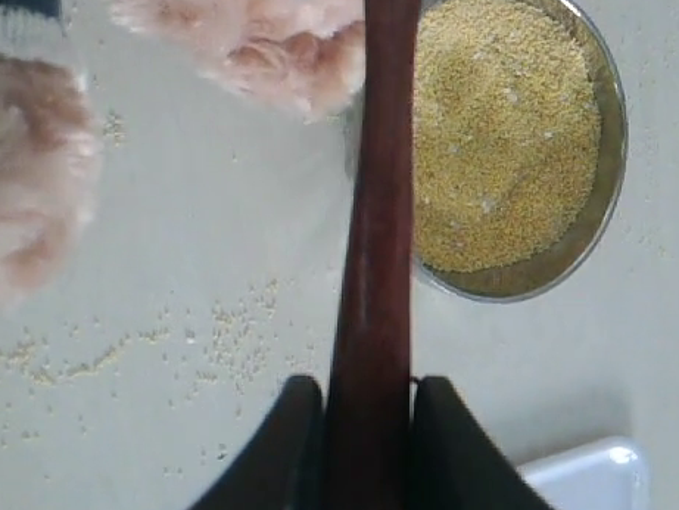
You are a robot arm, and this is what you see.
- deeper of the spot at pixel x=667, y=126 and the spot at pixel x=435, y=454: the spot at pixel x=667, y=126
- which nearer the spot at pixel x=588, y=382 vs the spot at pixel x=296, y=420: the spot at pixel x=296, y=420
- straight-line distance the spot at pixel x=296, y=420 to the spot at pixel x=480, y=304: 31 cm
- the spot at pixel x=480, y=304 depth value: 39 cm
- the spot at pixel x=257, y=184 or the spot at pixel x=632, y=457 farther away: the spot at pixel x=632, y=457
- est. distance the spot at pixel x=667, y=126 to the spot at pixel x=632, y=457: 21 cm
